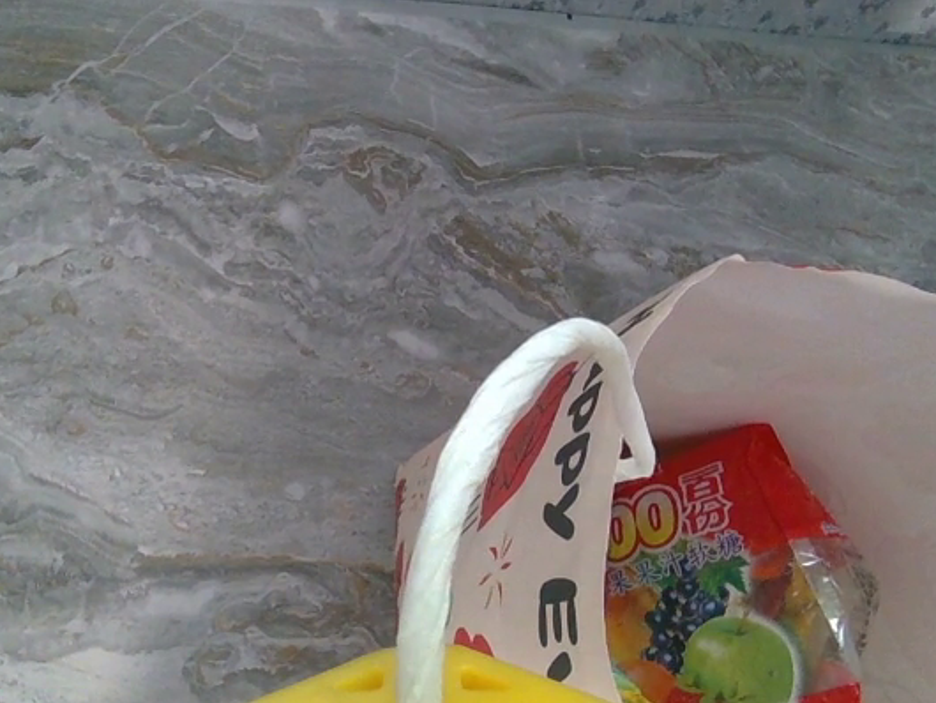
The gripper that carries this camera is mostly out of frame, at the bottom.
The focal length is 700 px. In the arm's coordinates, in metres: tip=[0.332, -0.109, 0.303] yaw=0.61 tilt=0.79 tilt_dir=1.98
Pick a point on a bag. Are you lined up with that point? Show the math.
Bag: pixel (845, 359)
Spot straight below the gripper: (307, 661)
Gap right in the image ~ 0.149 m
Gap up in the image ~ 0.090 m
Image right, in the arm's axes = (cos(yaw), sin(yaw)) = (cos(0.61), sin(0.61)) = (0.820, 0.573)
Image up, in the arm's axes = (-sin(yaw), cos(yaw)) = (-0.573, 0.820)
Move = gap right * image right + gap up * image up = 0.149 * (0.820, 0.573) + 0.090 * (-0.573, 0.820) = (0.071, 0.159) m
New position = tip + move = (0.332, -0.109) + (0.071, 0.159) = (0.403, 0.050) m
Distance to move = sqrt(0.071**2 + 0.159**2) = 0.174 m
Lined up (within 0.02 m)? 0.174 >= 0.02, so no
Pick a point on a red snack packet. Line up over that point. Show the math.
Red snack packet: pixel (742, 597)
Spot straight below the gripper: (307, 661)
Gap right in the image ~ 0.141 m
Gap up in the image ~ 0.022 m
Image right, in the arm's axes = (cos(yaw), sin(yaw)) = (cos(0.61), sin(0.61)) = (0.820, 0.573)
Image up, in the arm's axes = (-sin(yaw), cos(yaw)) = (-0.573, 0.820)
Move = gap right * image right + gap up * image up = 0.141 * (0.820, 0.573) + 0.022 * (-0.573, 0.820) = (0.103, 0.099) m
New position = tip + move = (0.332, -0.109) + (0.103, 0.099) = (0.435, -0.010) m
Distance to move = sqrt(0.103**2 + 0.099**2) = 0.143 m
Already lined up (within 0.02 m)? 0.143 >= 0.02, so no
